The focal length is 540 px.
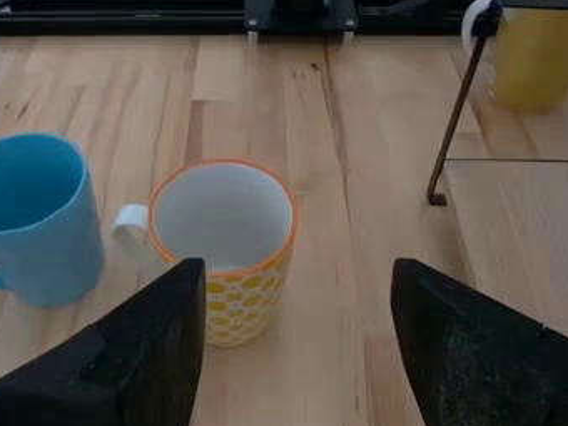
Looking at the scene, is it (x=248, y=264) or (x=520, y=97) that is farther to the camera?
(x=520, y=97)

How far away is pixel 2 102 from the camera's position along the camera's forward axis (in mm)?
528

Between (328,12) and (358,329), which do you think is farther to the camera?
(328,12)

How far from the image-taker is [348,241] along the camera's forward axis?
43.2cm

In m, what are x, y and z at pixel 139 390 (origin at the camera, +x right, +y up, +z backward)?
(-0.017, -0.021, -0.063)

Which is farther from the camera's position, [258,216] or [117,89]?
[117,89]

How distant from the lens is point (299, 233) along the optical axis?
0.43 metres

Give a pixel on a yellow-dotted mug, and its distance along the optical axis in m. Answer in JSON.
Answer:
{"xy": [221, 249], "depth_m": 0.341}

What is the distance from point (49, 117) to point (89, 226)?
211 mm

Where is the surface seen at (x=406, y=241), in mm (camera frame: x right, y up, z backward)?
(97, -22, -434)

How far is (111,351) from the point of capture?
67 mm

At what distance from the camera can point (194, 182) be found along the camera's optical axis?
1.072 feet

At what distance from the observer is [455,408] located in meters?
0.08

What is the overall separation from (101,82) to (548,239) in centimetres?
43.9

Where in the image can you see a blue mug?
[15, 229]

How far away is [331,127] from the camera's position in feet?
1.70

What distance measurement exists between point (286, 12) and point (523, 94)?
0.864 ft

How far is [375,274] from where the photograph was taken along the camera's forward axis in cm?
41.2

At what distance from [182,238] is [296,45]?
13.99 inches
